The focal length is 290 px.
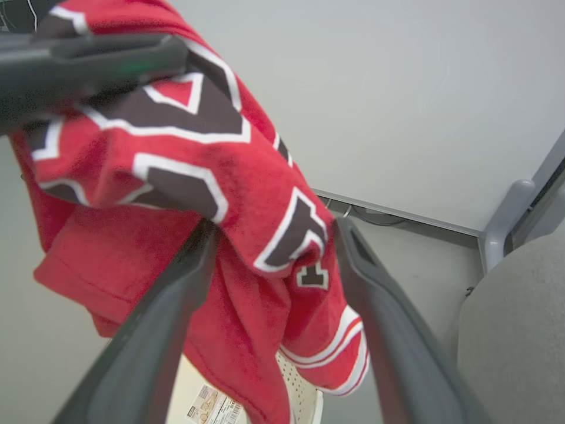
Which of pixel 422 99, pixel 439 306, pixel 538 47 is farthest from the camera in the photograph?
pixel 439 306

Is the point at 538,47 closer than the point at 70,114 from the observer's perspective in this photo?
No

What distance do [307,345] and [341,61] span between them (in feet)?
1.935

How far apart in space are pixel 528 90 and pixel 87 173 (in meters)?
0.664

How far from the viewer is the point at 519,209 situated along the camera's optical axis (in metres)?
0.621

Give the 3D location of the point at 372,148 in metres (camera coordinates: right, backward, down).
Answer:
(0.210, -0.669, -0.150)

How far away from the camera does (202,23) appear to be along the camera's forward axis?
63.7 centimetres

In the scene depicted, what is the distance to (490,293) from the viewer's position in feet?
1.352

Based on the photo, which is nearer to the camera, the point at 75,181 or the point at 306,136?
the point at 75,181

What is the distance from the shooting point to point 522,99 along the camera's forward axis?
0.496 meters

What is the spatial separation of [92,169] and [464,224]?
0.806 metres

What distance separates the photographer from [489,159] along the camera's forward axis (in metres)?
0.583

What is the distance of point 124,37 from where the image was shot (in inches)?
2.54

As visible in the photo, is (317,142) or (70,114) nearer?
(70,114)

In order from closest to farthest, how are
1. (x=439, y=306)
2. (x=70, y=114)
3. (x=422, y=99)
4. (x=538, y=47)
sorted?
(x=70, y=114), (x=538, y=47), (x=422, y=99), (x=439, y=306)

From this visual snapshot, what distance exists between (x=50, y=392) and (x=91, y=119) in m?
0.681

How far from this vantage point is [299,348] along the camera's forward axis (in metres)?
0.125

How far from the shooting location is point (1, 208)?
864 millimetres

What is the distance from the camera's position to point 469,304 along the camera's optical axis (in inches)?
18.48

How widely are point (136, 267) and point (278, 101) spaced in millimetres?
655

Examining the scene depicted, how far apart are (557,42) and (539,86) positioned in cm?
7.1

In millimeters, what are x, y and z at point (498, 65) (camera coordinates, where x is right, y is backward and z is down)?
(371, -478, -252)

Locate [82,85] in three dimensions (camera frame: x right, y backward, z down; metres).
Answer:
(-0.044, -0.060, -0.028)
